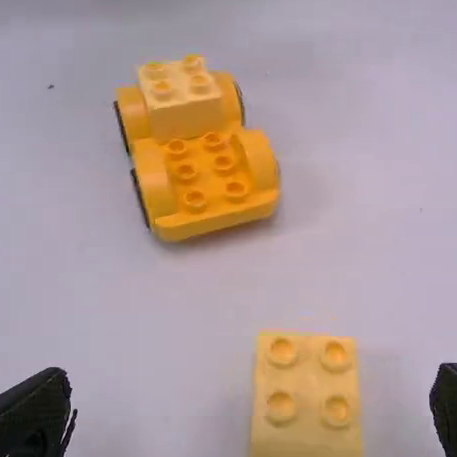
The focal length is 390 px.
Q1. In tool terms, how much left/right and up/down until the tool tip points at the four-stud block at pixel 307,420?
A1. The planar move that aligns the end effector with the four-stud block at pixel 307,420 is 1.5 centimetres to the right and 1.9 centimetres down.

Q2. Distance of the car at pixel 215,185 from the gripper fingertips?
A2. The car at pixel 215,185 is located 9.3 centimetres from the end effector's fingertips.

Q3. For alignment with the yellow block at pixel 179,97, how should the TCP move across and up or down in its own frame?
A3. To aim the arm at the yellow block at pixel 179,97, jog it 3.2 centimetres to the left and 5.6 centimetres up.

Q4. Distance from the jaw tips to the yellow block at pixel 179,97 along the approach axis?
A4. Ignoring sideways offset, the yellow block at pixel 179,97 is ahead of the fingertips along the tool axis by 11.1 centimetres.

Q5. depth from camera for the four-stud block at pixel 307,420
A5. The z-distance from the camera to the four-stud block at pixel 307,420 is 10.9 centimetres.

